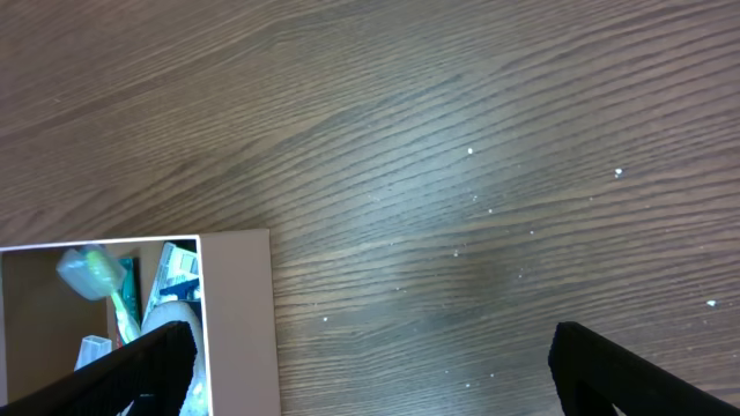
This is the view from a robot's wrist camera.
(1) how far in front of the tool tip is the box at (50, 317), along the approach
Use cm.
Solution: about 19.9 centimeters
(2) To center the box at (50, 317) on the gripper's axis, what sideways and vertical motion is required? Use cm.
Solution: 29.7 centimeters to the left, 16.7 centimeters down
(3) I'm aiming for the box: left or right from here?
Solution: left
